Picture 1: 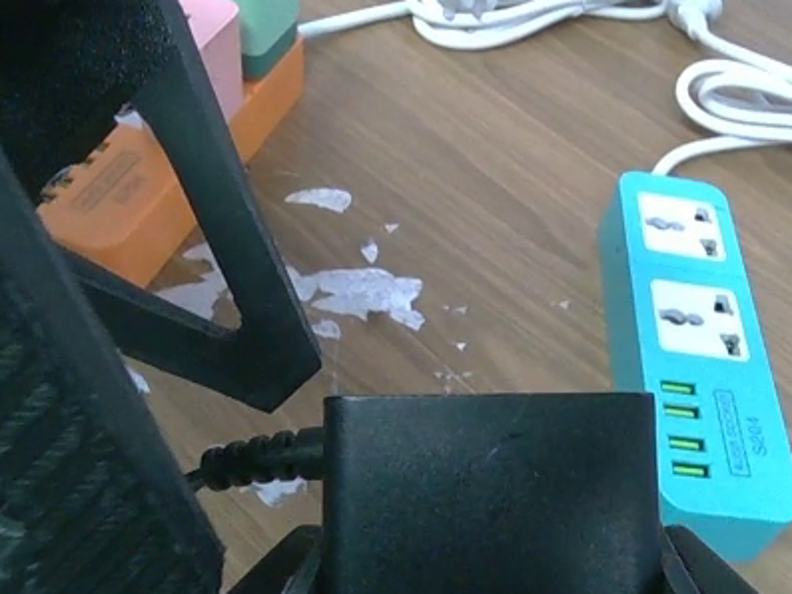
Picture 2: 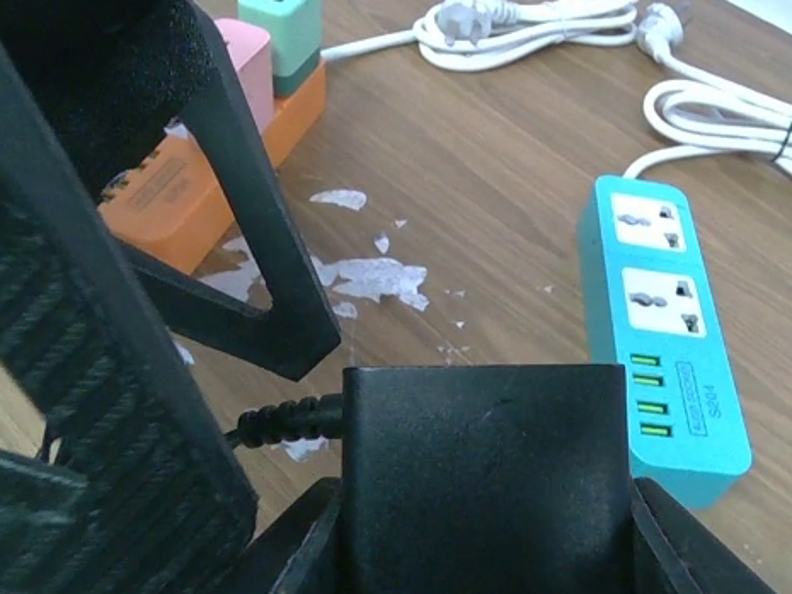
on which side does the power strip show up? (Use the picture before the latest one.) Right.
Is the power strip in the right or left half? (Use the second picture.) Right.
